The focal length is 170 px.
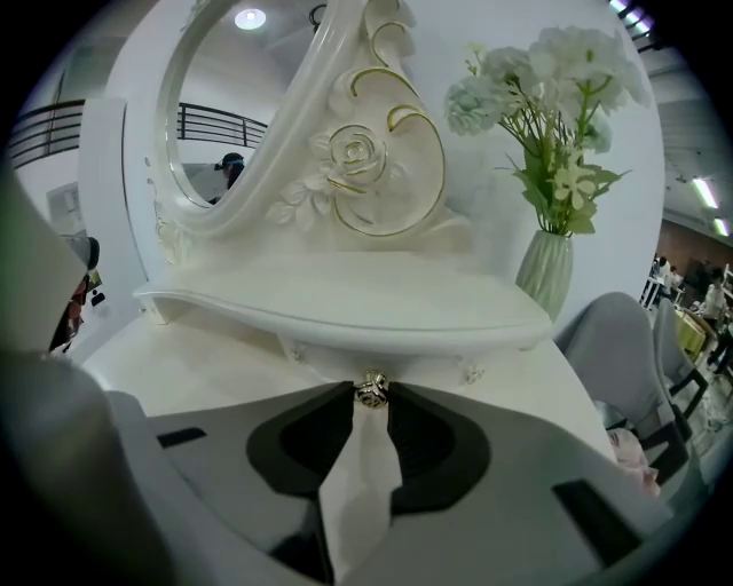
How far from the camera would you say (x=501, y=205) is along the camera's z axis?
0.446 ft

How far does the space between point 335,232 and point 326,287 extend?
0.104m

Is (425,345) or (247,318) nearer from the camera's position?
(425,345)

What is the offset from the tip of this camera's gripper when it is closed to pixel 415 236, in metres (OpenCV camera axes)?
(0.055, -0.113, 0.062)

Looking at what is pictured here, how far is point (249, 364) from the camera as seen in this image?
0.171 metres

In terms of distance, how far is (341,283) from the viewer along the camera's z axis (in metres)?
0.117

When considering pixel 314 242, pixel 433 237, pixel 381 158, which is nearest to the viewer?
pixel 381 158

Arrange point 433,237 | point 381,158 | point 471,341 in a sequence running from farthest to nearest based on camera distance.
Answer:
point 433,237, point 381,158, point 471,341

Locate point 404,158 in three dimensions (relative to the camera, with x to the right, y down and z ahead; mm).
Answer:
(34, -128, 136)

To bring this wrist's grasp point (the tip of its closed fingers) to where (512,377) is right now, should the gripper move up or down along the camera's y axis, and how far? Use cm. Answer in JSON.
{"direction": "down", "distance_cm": 3.0}

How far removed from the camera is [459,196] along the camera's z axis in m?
0.145

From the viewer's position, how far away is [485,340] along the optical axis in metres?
0.063

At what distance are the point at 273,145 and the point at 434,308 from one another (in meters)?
0.232

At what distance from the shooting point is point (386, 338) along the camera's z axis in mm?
70

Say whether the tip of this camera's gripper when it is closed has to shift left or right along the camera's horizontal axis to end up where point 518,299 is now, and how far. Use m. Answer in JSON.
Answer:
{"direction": "right", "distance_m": 0.096}

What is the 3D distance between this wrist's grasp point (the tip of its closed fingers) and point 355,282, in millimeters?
62

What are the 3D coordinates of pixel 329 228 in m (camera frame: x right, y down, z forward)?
(-0.045, -0.077, 0.190)

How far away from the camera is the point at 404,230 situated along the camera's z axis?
0.168 m

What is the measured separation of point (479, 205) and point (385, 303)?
0.151 meters

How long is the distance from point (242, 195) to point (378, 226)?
188 mm

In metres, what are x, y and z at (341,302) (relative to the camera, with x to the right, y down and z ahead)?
(-0.014, 0.004, 0.092)

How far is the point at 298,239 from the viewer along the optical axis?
208 mm

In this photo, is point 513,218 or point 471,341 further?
point 513,218

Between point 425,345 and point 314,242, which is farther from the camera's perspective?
point 314,242

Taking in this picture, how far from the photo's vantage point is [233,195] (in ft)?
0.602

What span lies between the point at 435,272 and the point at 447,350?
0.243 feet

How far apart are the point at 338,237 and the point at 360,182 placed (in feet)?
0.220
